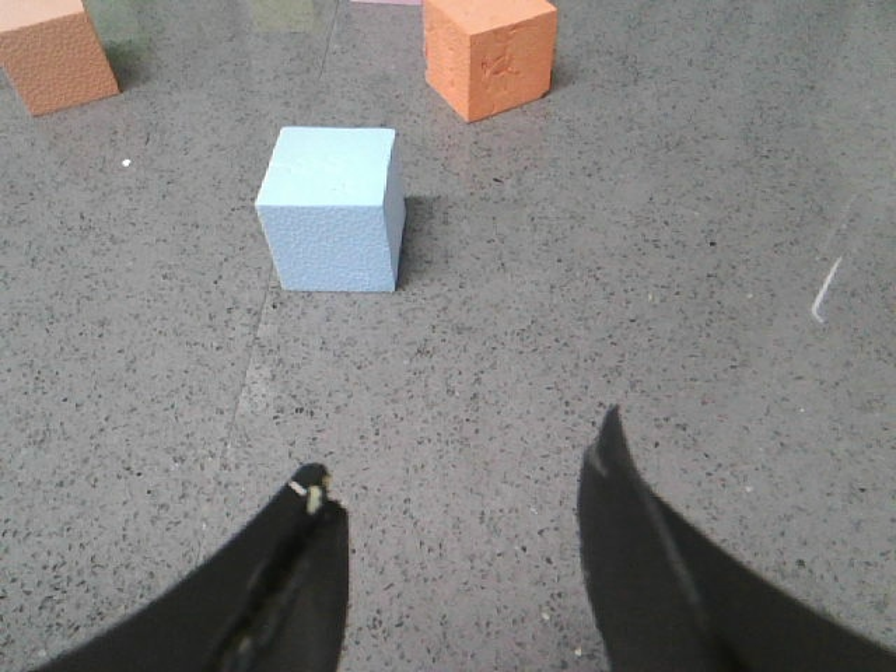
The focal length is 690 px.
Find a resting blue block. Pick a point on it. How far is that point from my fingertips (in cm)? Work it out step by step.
Where the fingertips would meet: pixel (461, 509), depth ~ 11.7 cm
Resting blue block: pixel (331, 196), depth ~ 31.9 cm
Ahead = object depth - fingertip depth = 31.9 - 11.7 = 20.2 cm
Right of the fingertips ~ -5.5 cm
Down from the fingertips ~ -8.9 cm
Total distance = sqrt(ahead**2 + right**2 + down**2) = sqrt(20.2**2 + (-5.5)**2 + (-8.9)**2) = 22.7 cm
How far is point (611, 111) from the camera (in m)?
0.453
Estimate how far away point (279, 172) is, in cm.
33.2
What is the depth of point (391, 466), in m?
0.294
